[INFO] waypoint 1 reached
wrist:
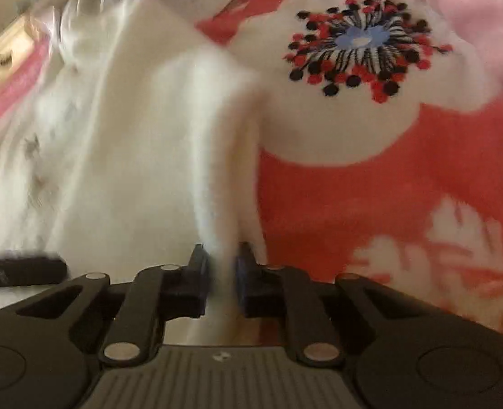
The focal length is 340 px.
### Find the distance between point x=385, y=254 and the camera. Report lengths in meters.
Approx. 0.133 m

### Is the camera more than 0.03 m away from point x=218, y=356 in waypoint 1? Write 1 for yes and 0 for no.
1

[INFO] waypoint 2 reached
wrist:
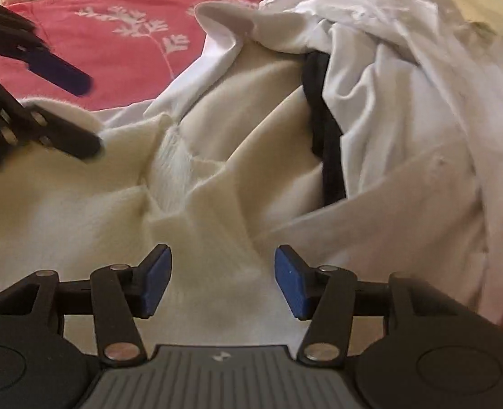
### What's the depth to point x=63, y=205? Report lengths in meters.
Approx. 0.155 m

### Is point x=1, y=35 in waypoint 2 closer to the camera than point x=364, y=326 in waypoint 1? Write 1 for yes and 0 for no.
0

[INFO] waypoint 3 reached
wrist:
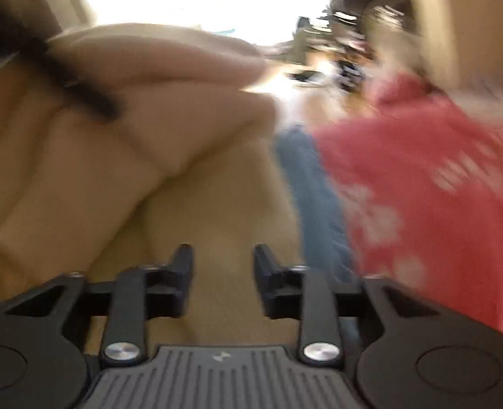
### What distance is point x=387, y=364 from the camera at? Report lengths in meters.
Approx. 0.055 m

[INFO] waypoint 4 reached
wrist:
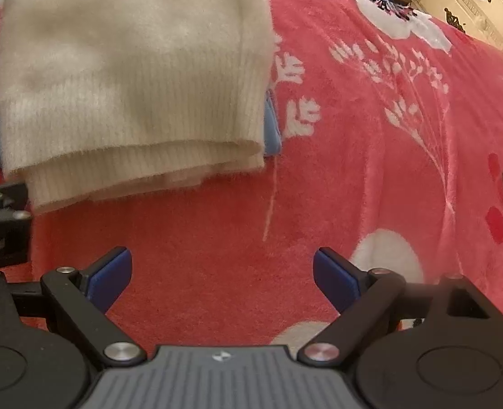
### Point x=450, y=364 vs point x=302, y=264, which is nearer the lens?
Point x=450, y=364

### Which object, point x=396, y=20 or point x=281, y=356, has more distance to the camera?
Point x=396, y=20

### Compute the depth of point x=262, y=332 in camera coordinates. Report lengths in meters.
Approx. 0.206 m

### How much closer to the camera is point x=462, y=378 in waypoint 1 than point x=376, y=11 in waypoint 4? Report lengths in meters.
0.345 m

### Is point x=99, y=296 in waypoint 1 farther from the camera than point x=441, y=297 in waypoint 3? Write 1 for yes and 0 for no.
0

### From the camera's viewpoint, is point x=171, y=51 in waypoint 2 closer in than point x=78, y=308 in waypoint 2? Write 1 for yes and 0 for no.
0

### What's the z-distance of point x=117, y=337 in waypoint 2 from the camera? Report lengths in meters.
Approx. 0.062 m

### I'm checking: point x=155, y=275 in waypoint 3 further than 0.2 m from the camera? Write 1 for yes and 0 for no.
0

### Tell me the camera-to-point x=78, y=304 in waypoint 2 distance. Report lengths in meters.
Approx. 0.080 m

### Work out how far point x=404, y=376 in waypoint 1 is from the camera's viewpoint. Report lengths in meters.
Approx. 0.050 m

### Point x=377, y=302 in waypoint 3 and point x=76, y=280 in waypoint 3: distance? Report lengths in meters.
Approx. 0.081 m

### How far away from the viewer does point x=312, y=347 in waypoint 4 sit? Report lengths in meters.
Approx. 0.063 m

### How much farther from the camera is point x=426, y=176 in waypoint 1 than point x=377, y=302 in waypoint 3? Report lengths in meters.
0.064 m

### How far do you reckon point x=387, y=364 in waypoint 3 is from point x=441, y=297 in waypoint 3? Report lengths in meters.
Approx. 0.128 m

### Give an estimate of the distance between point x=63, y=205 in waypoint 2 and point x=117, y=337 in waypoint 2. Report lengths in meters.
Approx. 0.119 m

